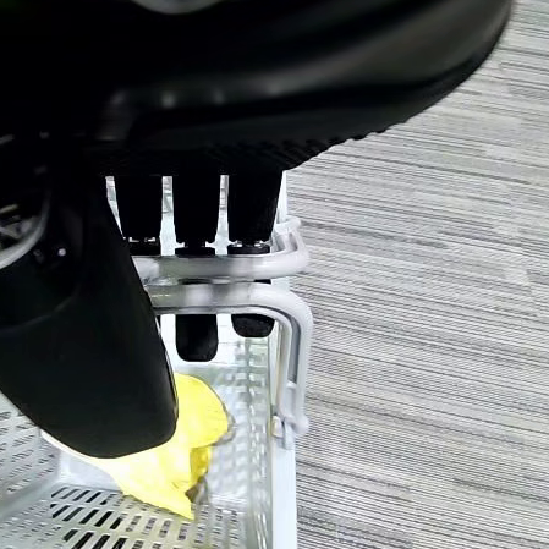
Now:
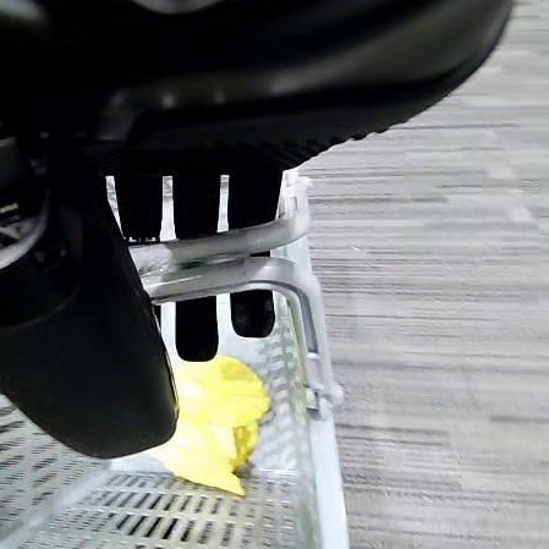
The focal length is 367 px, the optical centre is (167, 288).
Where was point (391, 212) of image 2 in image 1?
[391, 251]
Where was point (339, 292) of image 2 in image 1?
[324, 324]
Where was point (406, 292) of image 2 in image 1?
[391, 336]
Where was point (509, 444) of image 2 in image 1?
[466, 508]
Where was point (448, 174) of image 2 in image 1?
[454, 222]
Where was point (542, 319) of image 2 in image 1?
[521, 387]
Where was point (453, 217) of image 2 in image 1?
[451, 266]
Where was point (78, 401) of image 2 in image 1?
on the gripper
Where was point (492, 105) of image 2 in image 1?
[510, 159]
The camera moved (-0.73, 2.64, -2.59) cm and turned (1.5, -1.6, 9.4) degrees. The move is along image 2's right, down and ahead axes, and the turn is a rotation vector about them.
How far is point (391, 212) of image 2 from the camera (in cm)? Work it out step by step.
Match in image 1: (391, 251)
Lens distortion: small
Without the rotation = (391, 251) rotated by (-1.5, 1.6, -9.4) degrees = (396, 223)
Shift in y = 223 − 212 = 11 px
Pixels from centre = 223 − 288 = -65 px
Depth = (focal length × move down − pixels from centre × move ahead) / shift = (367 × 2.64 − (-65) × (-2.59)) / 11 = (968.88 − 168.35) / 11 = 800.53 / 11 = 72.8 cm
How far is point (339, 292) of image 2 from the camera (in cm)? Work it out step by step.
Match in image 1: (324, 324)
Lens distortion: small
Without the rotation = (324, 324) rotated by (-1.5, 1.6, -9.4) degrees = (341, 307)
Shift in y = 307 − 292 = 15 px
Pixels from centre = 307 − 288 = 19 px
Depth = (focal length × move down − pixels from centre × move ahead) / shift = (367 × 2.64 − 19 × (-2.59)) / 15 = (968.88 − (-49.21)) / 15 = 1018.09 / 15 = 67.9 cm
